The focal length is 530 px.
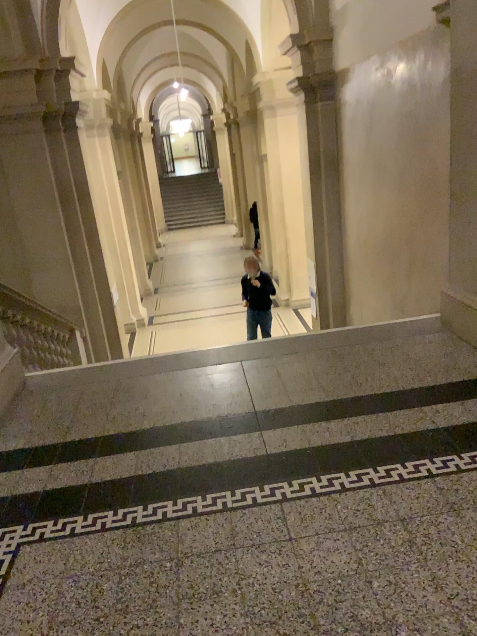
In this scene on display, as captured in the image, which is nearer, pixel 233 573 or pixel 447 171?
pixel 233 573

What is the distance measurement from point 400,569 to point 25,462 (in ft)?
5.82

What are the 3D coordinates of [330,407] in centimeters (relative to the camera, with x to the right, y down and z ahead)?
(48, 50, 272)

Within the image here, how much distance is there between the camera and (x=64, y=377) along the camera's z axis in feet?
11.4

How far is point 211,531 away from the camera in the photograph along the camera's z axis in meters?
1.97

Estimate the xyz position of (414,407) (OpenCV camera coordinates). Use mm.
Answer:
(885, 481, 2633)

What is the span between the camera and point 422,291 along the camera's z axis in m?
4.49

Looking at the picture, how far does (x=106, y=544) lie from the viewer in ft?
6.46

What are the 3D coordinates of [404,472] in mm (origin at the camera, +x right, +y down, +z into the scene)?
(677, 651, 2133)

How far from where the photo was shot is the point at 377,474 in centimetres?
214

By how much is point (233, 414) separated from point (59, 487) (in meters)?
0.92

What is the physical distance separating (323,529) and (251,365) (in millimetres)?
1529

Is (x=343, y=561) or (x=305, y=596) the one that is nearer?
(x=305, y=596)

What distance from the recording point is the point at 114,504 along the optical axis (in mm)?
2172

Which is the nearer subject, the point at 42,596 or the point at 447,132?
the point at 42,596

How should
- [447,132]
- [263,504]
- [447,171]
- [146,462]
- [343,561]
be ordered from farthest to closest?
1. [447,132]
2. [447,171]
3. [146,462]
4. [263,504]
5. [343,561]

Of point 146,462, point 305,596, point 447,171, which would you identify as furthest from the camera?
point 447,171

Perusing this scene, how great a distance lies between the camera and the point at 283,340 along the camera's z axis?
3.63 metres

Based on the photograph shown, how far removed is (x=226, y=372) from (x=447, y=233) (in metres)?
1.92

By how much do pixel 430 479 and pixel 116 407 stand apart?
68.1 inches

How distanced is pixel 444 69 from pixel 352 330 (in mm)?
2079

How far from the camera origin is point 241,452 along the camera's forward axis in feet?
8.01

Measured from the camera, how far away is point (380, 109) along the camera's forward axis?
496 cm
